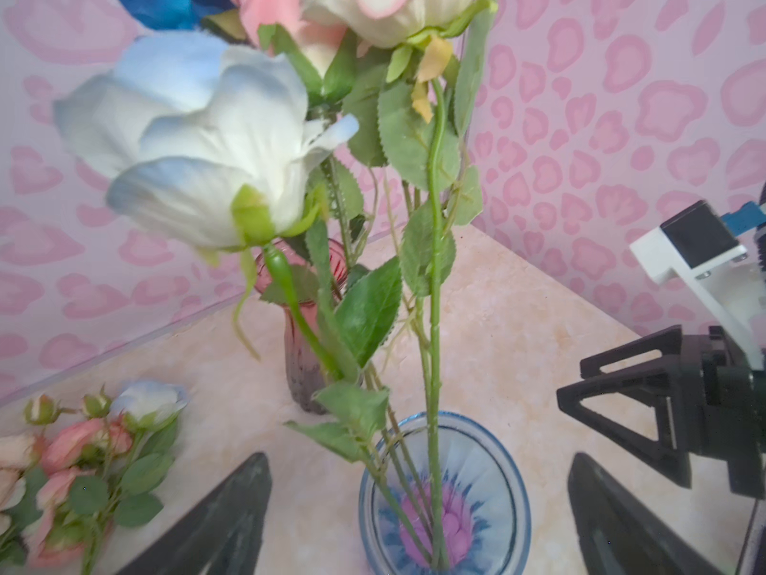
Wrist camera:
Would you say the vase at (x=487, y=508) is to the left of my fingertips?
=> No
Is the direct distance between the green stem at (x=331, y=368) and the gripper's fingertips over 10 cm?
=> No
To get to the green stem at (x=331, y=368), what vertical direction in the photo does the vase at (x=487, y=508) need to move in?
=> Up
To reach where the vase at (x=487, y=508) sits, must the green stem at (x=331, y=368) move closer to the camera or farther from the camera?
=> Farther
